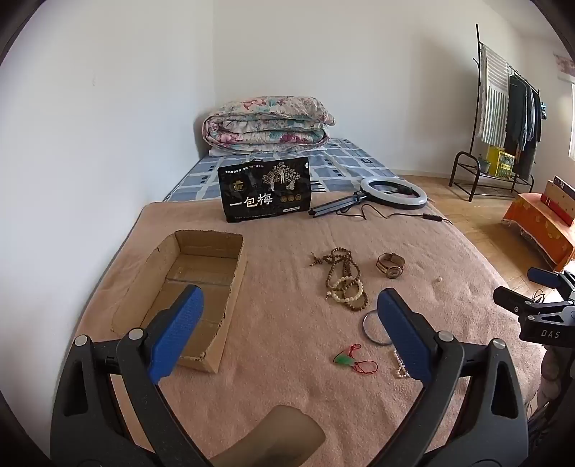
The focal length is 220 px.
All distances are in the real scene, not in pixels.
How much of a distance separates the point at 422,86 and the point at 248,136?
160.8 centimetres

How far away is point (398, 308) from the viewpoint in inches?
3.44

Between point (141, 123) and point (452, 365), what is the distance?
843 millimetres

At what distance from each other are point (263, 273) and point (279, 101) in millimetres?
1008

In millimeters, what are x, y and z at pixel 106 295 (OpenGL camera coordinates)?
(-383, -145, -331)

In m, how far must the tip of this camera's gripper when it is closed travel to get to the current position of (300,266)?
0.31

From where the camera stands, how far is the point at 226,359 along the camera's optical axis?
26.8cm

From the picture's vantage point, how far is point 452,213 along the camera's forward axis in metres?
1.28

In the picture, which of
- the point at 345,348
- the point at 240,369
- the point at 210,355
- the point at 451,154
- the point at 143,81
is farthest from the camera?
the point at 451,154

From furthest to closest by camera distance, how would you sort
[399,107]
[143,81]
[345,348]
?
1. [399,107]
2. [143,81]
3. [345,348]

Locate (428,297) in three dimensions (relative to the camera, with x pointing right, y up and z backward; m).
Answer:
(0.266, -0.136, -0.345)

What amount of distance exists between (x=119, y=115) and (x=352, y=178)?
87.5 cm

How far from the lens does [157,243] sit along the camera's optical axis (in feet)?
1.61

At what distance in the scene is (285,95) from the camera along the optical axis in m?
1.45

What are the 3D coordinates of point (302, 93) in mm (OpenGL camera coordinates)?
(104, 995, -1449)

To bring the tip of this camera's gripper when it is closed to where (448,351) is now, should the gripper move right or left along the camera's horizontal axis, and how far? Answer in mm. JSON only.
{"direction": "right", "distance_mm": 59}

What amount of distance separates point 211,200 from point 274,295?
0.42 meters

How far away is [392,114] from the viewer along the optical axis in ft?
5.11

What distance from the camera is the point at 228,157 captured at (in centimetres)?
115.4

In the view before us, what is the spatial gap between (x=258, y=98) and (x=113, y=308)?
1190mm

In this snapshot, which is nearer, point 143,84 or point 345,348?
point 345,348

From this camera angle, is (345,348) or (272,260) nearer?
(345,348)

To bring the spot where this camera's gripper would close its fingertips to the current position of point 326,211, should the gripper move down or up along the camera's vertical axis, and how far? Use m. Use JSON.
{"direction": "up", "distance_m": 0.075}

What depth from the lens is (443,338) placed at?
0.06m

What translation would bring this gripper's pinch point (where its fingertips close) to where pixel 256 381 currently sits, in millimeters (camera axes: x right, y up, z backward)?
(-43, -173, -112)

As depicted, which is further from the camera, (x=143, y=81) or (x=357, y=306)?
(x=143, y=81)

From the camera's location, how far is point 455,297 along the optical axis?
33.6cm
